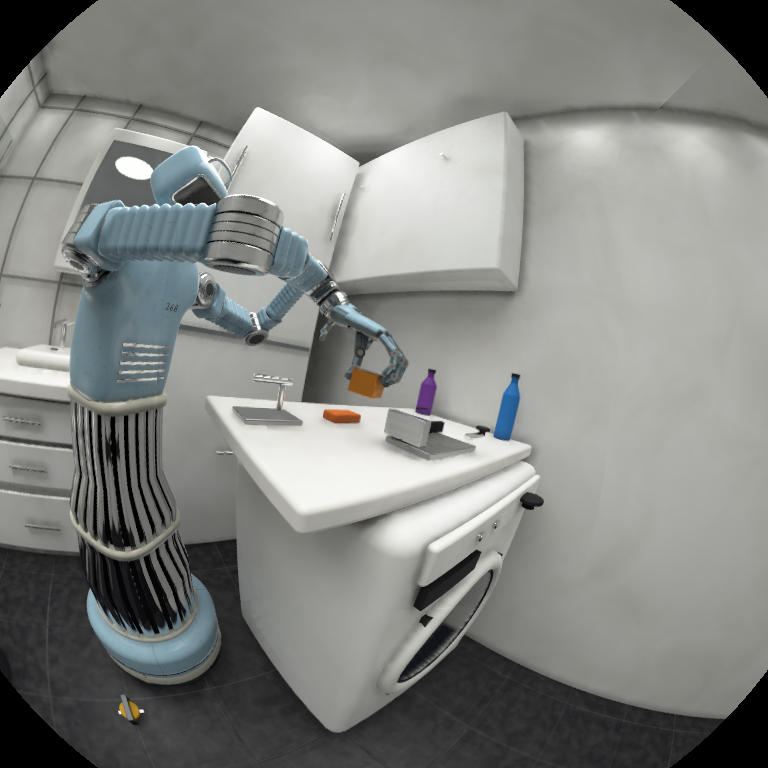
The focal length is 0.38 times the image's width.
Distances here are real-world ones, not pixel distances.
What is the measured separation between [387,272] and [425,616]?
118.9 centimetres

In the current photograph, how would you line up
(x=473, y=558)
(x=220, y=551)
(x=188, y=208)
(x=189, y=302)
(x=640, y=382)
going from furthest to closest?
(x=220, y=551) > (x=640, y=382) > (x=189, y=302) > (x=473, y=558) > (x=188, y=208)

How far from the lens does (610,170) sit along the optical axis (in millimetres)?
654

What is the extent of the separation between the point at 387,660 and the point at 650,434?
915 mm

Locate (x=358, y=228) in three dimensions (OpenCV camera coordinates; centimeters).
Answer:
(-13.4, -81.7, 136.3)

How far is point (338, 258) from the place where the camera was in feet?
4.773

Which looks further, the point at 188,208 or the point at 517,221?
the point at 517,221

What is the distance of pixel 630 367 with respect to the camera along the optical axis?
2.188 feet

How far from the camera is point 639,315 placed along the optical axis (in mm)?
645

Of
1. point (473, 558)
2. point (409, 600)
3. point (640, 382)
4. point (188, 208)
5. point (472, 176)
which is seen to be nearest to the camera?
point (188, 208)

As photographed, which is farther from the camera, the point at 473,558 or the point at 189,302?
the point at 189,302

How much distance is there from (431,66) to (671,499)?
1.916m

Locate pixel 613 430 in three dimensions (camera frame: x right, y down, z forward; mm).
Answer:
(714, 145, 692)

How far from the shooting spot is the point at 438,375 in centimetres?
118.9

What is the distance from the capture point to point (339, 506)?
302mm

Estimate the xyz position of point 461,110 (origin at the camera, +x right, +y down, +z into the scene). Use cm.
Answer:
(40.1, -141.6, 97.7)

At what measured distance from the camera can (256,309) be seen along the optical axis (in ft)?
3.893

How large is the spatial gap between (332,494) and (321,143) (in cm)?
168.9

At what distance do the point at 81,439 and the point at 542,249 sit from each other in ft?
4.866

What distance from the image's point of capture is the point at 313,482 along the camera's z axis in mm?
336

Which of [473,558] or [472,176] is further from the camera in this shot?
[472,176]

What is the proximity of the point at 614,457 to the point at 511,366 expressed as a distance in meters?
0.486

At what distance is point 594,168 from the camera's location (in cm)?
70.1
